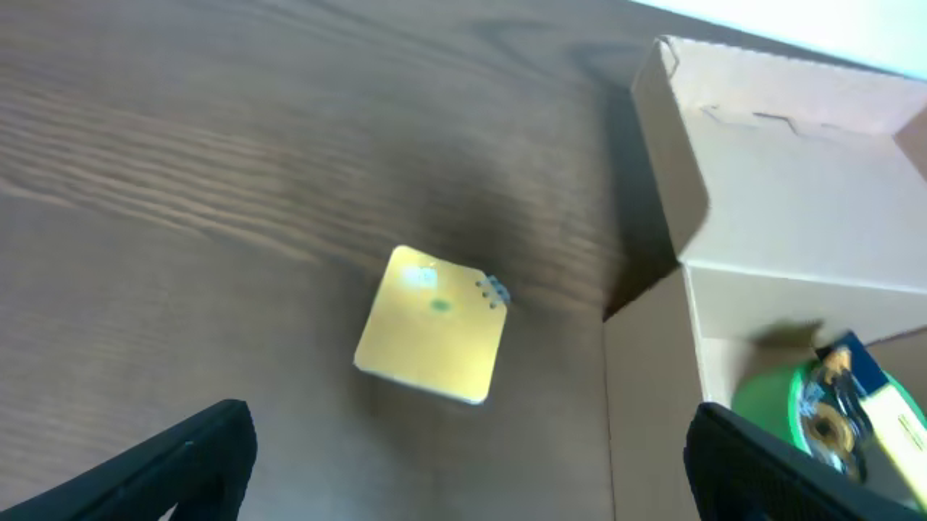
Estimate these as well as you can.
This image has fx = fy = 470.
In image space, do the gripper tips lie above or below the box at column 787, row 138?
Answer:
Below.
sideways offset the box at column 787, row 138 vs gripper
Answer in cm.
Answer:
Right: 19.9 cm.
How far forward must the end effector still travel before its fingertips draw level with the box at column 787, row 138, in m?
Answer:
0.223 m.
